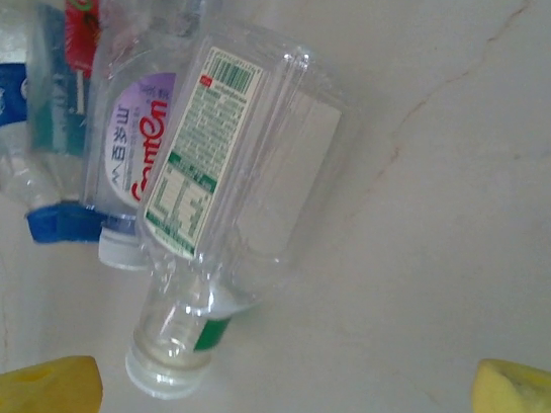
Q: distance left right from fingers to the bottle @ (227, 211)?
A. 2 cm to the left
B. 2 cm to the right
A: A.
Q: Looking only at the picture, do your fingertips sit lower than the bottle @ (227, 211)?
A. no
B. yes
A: B.
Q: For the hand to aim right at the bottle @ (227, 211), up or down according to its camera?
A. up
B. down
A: A.
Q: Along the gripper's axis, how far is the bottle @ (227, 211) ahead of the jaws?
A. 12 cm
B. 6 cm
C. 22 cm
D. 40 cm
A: B.
